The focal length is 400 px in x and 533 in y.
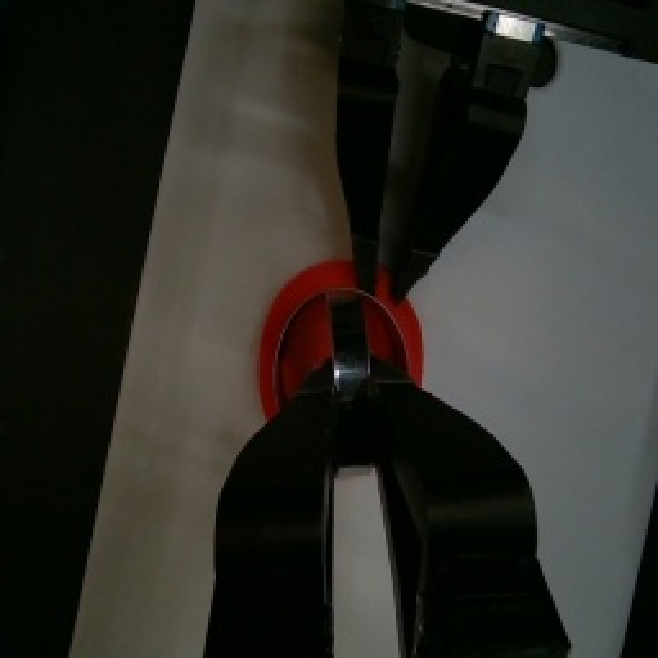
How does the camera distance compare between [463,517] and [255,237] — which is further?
[255,237]

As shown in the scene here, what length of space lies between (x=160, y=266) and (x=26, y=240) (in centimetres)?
6.8

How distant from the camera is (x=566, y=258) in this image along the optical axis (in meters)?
0.223

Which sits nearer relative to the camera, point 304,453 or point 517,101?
point 304,453

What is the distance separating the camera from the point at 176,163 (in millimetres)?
209

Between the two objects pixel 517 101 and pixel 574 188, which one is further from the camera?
pixel 574 188

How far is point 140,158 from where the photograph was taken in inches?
8.21

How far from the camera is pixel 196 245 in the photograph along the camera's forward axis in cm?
21.0

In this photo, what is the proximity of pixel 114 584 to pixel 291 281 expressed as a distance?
0.494ft

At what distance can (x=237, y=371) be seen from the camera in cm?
21.1

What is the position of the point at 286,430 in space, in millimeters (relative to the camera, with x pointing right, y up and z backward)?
(-9, -17, -93)

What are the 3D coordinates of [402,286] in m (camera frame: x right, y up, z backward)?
(0.037, 0.016, -0.198)

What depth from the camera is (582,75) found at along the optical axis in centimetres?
22.2

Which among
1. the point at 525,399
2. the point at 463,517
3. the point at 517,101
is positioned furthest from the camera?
the point at 525,399

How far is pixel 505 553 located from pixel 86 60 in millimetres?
247

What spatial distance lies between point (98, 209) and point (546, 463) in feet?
0.858

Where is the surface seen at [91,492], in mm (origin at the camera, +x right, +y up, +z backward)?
(-123, -64, -208)

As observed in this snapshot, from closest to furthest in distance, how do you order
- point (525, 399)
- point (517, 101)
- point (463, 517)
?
point (463, 517)
point (517, 101)
point (525, 399)

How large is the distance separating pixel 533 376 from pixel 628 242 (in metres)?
0.079

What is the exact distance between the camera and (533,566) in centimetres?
7.0

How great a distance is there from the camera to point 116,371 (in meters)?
0.209

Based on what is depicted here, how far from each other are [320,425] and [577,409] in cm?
19.1

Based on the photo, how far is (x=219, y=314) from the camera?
211 mm
